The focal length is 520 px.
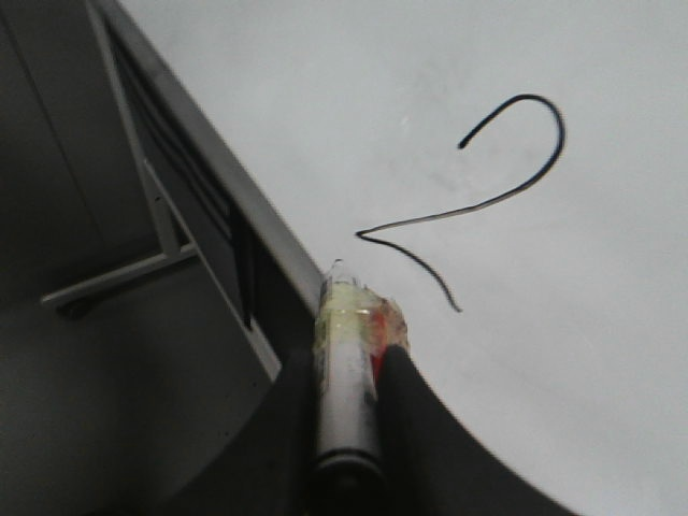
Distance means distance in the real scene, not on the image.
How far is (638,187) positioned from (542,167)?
0.040 meters

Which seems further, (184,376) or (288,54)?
(184,376)

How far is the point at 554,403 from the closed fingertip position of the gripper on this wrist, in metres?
0.146

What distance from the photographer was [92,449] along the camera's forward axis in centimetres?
109.0

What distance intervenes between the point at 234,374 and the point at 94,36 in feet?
2.456

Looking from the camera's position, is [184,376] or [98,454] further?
[184,376]

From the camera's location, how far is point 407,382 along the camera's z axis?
9.6 cm

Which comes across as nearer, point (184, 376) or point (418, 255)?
point (418, 255)

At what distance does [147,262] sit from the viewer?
51.30 inches

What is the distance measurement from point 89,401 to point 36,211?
0.422m

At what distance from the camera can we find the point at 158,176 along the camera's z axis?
0.930 meters

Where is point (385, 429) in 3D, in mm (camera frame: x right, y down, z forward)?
(6, 32, 92)

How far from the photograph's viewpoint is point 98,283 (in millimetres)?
1260

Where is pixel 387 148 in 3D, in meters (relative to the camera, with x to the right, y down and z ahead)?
(0.022, -0.054, 0.292)

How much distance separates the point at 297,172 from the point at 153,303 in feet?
3.610

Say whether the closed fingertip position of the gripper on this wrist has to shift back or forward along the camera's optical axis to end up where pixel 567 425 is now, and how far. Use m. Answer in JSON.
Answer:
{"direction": "forward", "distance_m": 0.107}

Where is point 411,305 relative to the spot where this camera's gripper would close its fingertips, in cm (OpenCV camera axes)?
(3.2, -0.1, 15.5)

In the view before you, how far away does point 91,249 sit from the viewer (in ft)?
4.000

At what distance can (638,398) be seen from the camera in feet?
0.691

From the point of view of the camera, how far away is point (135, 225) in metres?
1.224

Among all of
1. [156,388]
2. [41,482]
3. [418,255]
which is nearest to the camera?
[418,255]

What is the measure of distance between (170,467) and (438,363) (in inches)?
39.20

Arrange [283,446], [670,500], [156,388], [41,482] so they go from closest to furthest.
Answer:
[283,446]
[670,500]
[41,482]
[156,388]

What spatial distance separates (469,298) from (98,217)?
1.088 meters

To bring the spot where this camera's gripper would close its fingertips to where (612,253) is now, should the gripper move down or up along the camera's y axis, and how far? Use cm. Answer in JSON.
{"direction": "up", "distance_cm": 2.9}

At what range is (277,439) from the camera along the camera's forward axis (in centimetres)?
7.8

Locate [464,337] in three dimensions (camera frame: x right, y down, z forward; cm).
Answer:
(5.6, 4.3, 25.4)
